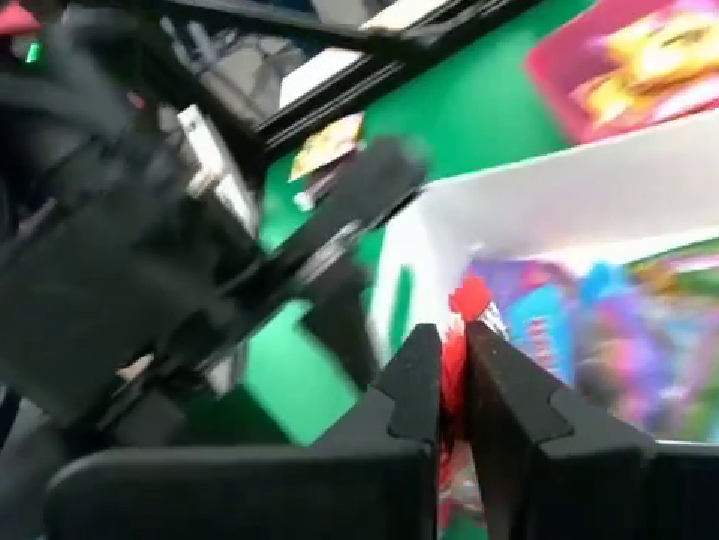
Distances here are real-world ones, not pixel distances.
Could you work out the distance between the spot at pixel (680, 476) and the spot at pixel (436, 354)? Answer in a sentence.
The spot at pixel (436, 354) lies at a distance from the spot at pixel (680, 476) of about 5.6 centimetres.
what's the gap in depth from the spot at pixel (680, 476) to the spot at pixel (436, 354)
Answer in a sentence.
The extra depth of the spot at pixel (436, 354) over the spot at pixel (680, 476) is 5.5 centimetres.
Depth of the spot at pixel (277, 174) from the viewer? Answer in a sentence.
The depth at the spot at pixel (277, 174) is 56.0 centimetres.
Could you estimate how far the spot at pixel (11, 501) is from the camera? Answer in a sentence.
Relative to the camera, the spot at pixel (11, 501) sits at a depth of 15.5 centimetres.
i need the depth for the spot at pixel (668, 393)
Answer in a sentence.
From the viewpoint of this photo, the spot at pixel (668, 393) is 19.0 centimetres away.
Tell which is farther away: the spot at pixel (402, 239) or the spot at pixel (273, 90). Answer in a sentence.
Ranking the spot at pixel (402, 239) and the spot at pixel (273, 90) by depth, the farther comes out as the spot at pixel (273, 90).
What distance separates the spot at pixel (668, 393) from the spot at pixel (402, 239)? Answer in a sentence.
The estimated distance from the spot at pixel (402, 239) to the spot at pixel (668, 393) is 16.0 centimetres.
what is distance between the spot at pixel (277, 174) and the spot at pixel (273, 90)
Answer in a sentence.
The spot at pixel (273, 90) lies at a distance from the spot at pixel (277, 174) of about 15.0 centimetres.
